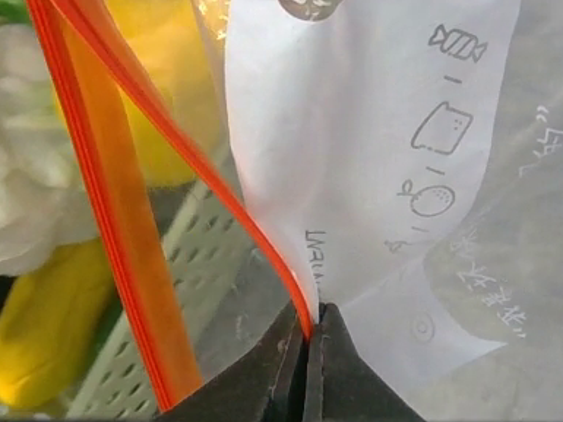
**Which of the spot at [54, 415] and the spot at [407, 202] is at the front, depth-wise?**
The spot at [407, 202]

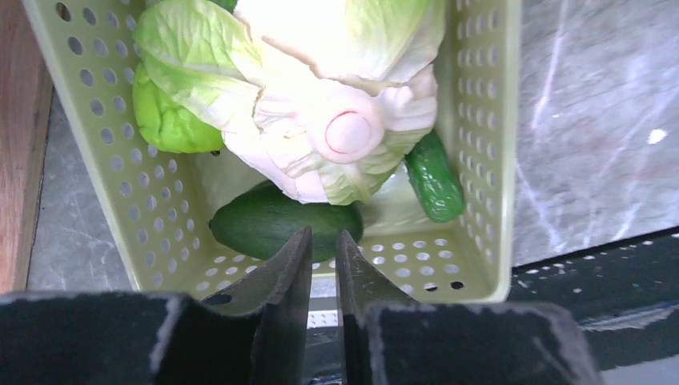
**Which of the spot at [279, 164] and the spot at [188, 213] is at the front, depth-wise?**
The spot at [279, 164]

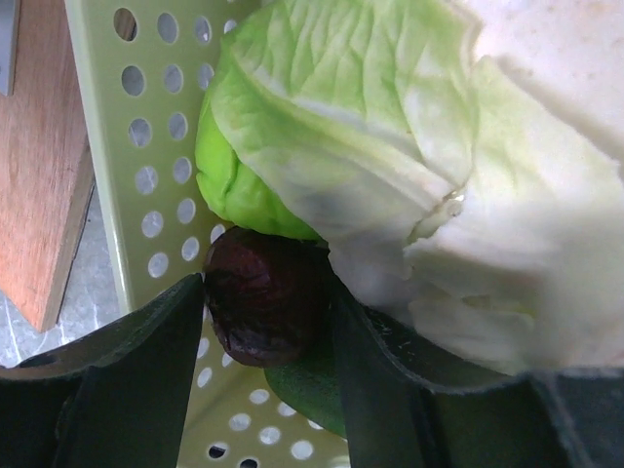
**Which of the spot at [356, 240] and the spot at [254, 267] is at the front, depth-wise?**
The spot at [356, 240]

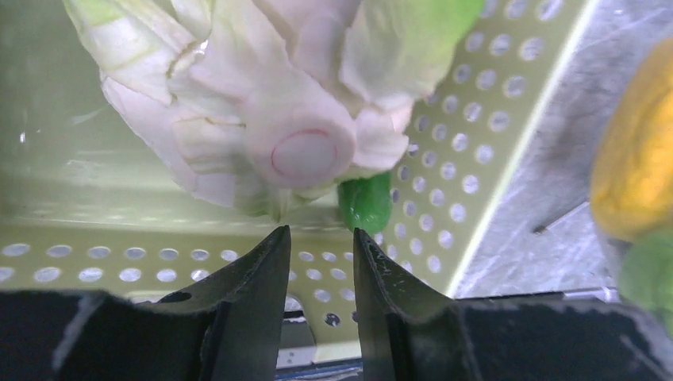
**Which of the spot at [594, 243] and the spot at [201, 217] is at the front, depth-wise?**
The spot at [201, 217]

